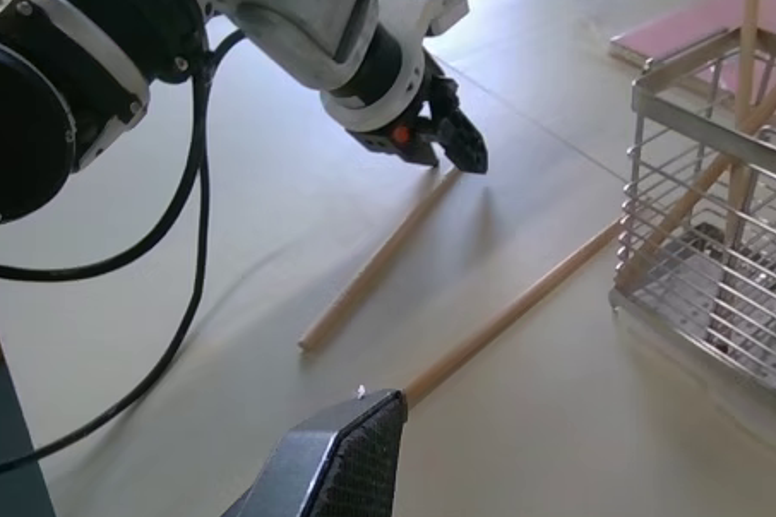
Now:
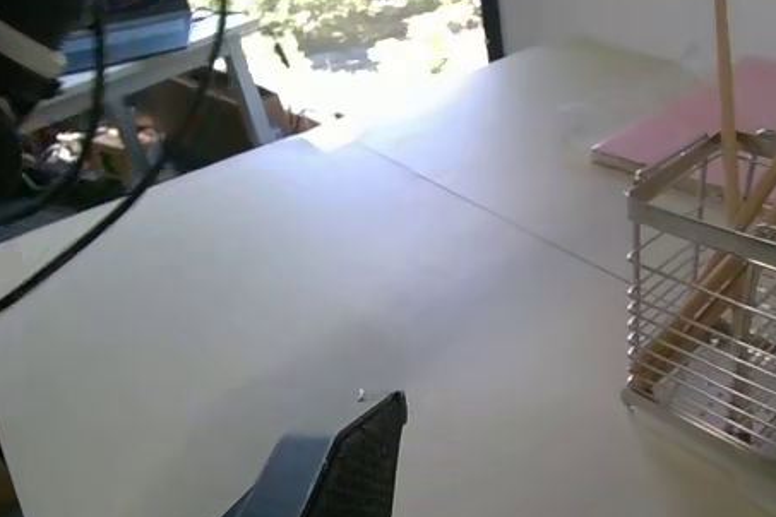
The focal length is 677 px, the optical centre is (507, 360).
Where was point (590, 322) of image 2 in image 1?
[586, 221]
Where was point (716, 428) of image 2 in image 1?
[698, 338]
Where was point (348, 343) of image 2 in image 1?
[340, 219]
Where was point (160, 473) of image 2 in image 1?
[144, 332]
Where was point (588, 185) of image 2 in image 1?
[601, 78]
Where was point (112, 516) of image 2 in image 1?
[95, 370]
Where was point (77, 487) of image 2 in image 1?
[62, 339]
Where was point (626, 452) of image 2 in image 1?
[606, 352]
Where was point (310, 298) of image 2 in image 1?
[304, 170]
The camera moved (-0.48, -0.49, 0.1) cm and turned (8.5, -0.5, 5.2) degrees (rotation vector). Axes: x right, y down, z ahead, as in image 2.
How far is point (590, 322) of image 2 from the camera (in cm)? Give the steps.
Match in image 1: (586, 221)
Lens distortion: small
Corrected for the turn = (586, 221) rotated by (-8.5, 0.5, -5.2) degrees = (582, 316)
Parallax in x = 582 - 590 = -8 px, too small to triangulate
Depth by eye ≈ 44.6 cm
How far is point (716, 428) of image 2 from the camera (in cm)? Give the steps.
Match in image 1: (698, 338)
Lens distortion: small
Corrected for the turn = (698, 338) rotated by (-8.5, 0.5, -5.2) degrees = (707, 421)
Parallax in x = 707 - 716 = -9 px, too small to triangulate
Depth by eye ≈ 35.9 cm
